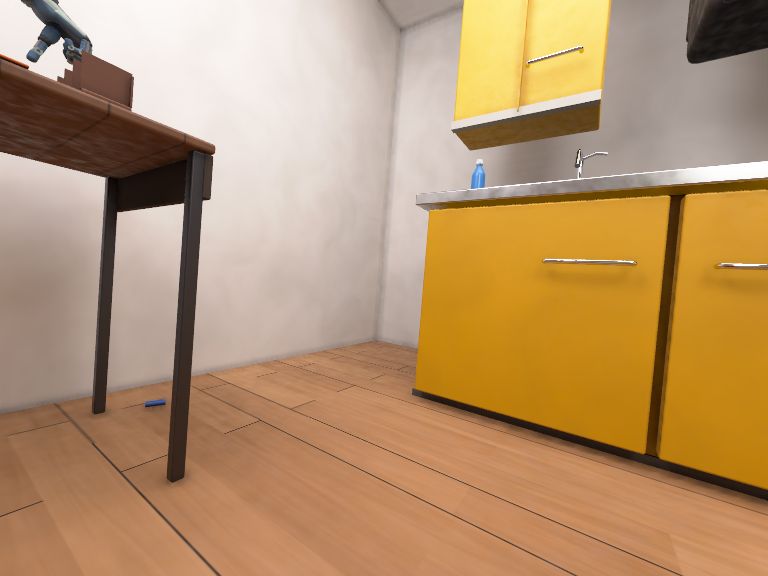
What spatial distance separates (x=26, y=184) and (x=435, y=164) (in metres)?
2.20

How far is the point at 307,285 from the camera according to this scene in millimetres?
2026

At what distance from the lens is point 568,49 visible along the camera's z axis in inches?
50.80

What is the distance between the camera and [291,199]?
1.87 meters

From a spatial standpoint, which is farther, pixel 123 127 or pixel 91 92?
pixel 123 127

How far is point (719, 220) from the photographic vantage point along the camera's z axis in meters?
0.88

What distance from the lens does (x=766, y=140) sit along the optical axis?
152.2cm

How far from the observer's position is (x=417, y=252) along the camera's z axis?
8.308 feet

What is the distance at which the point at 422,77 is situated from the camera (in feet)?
8.36

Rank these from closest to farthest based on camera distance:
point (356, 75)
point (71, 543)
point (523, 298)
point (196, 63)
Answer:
point (71, 543), point (523, 298), point (196, 63), point (356, 75)

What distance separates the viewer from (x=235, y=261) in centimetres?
161.0

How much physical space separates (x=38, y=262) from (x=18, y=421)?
1.619 ft

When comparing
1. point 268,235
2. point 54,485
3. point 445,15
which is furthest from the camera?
point 445,15

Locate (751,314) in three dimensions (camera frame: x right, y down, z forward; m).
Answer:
(0.972, 0.070, 0.844)

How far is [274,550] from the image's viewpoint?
58.7cm

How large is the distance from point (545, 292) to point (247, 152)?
5.004 ft

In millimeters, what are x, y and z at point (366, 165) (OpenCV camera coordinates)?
(-133, -933, 2431)

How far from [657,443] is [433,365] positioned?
740 millimetres

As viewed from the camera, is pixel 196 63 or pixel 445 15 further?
pixel 445 15

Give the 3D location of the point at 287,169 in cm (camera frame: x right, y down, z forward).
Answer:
(-55.3, -68.0, 183.0)

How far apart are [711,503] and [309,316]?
1854 millimetres

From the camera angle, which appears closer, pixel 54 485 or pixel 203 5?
pixel 54 485

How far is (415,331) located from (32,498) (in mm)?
2105
